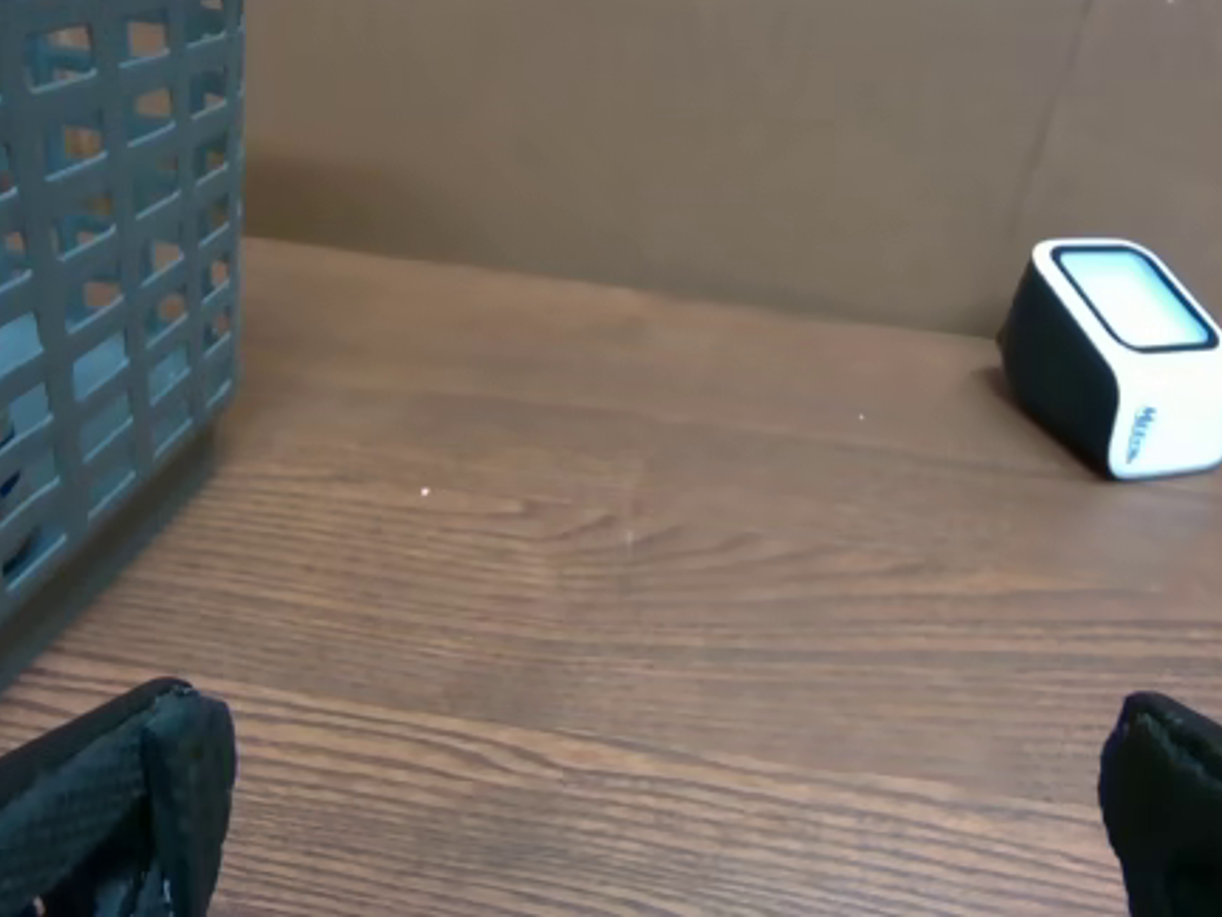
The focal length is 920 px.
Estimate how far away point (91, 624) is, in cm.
31.7
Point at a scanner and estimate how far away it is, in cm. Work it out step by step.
Pixel: (1124, 360)
Endpoints: (1025, 268), (1219, 462)
Size in the image = sqrt((1219 - 1025)**2 + (462 - 268)**2) = 274 px
Real size ~ 14.5 cm
Depth = focal length * real size / size in the image = 920 * 14.5 / 274 = 48.7 cm
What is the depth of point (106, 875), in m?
0.081
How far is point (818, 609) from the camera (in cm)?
36.3
